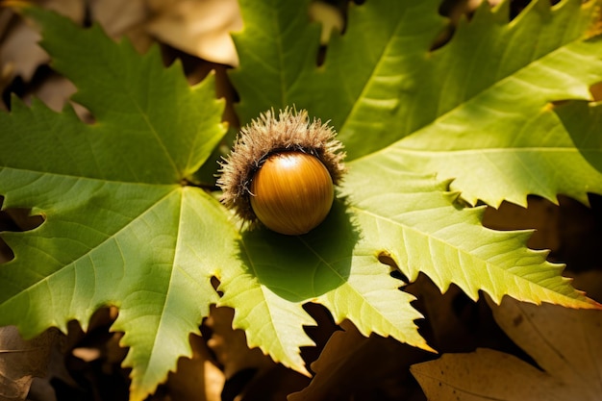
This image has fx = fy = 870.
(1) Is the glossy nut shell small enough across to fit a 0.009 m opening?
Solution: nope
(2) Checking: how far is the glossy nut shell from my camera right now? No need to be exact.
Solution: around 0.22 m
(3) From this photo, how wide is the hazelnut? No need to be exact.
Solution: around 0.03 m
(4) Am I right that the spiky husk is wider than 0.06 m?
Solution: nope
